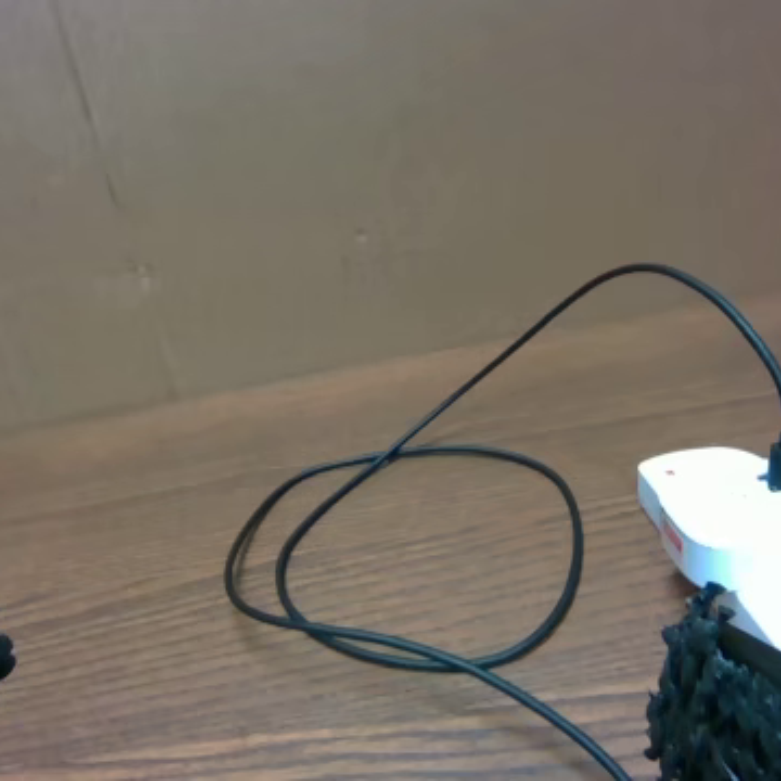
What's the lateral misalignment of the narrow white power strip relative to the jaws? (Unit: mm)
right: 168 millimetres
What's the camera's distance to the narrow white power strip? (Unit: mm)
about 279 millimetres
